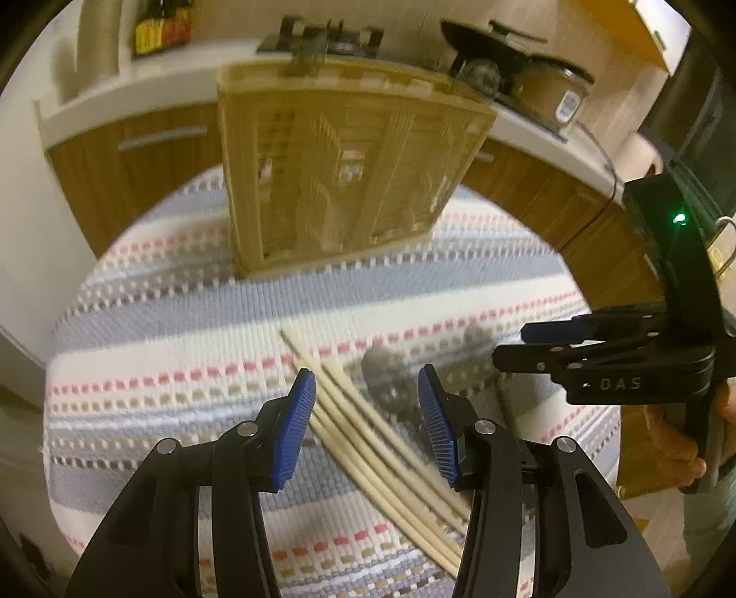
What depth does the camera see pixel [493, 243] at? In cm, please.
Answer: 30.2 cm
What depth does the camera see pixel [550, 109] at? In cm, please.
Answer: 65.9 cm
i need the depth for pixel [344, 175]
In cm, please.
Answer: 15.5 cm
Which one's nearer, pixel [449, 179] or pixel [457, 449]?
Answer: Pixel [457, 449]
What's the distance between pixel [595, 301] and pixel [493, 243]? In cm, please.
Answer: 87.5 cm
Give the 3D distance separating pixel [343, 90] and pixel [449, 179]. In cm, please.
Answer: 12.7 cm
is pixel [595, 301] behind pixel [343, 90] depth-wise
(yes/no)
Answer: Yes
